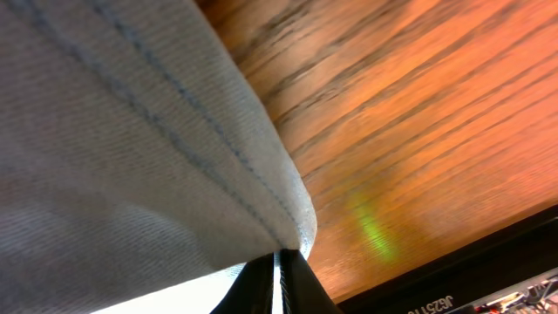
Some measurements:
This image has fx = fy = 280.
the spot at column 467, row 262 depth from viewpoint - 17.7 cm.
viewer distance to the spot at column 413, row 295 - 17.3 cm.
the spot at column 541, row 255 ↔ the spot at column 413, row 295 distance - 8.1 cm.
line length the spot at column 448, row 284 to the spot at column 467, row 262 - 1.9 cm.
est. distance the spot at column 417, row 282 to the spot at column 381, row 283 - 2.3 cm.
